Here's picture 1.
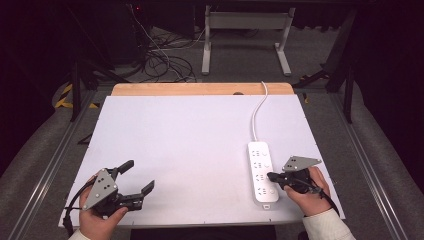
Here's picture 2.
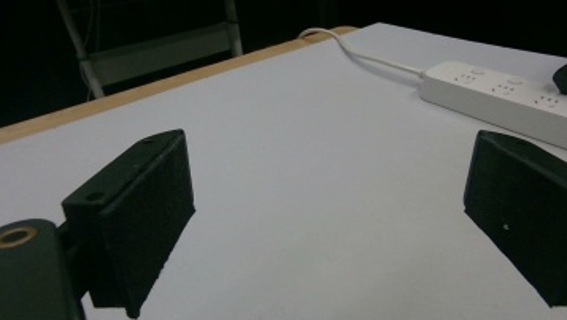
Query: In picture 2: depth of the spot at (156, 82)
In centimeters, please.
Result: 53.4 cm
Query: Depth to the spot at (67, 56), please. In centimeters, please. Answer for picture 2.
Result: 145.3 cm
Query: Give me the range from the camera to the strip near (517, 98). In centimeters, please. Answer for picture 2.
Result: 32.7 cm
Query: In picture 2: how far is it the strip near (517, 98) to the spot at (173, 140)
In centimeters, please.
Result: 35.4 cm
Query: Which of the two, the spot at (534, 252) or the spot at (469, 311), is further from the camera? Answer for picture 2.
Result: the spot at (469, 311)
